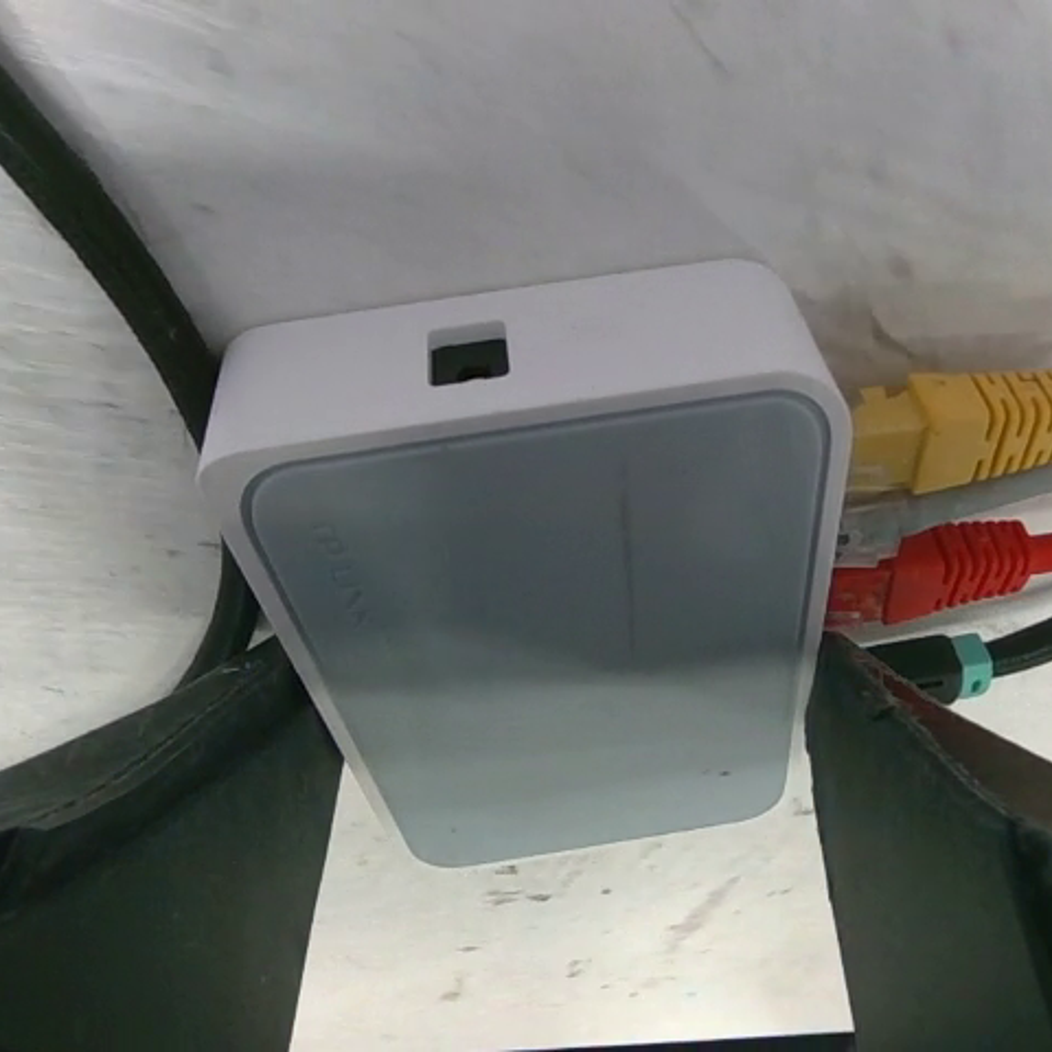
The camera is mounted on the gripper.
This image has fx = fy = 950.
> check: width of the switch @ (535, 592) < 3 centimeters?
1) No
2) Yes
1)
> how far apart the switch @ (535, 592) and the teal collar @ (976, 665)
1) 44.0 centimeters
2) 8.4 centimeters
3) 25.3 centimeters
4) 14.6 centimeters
2)
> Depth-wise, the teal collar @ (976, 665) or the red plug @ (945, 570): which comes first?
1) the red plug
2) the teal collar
1)
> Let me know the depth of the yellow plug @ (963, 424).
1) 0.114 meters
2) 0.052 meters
1)
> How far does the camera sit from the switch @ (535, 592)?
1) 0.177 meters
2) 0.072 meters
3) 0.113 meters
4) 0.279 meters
3)
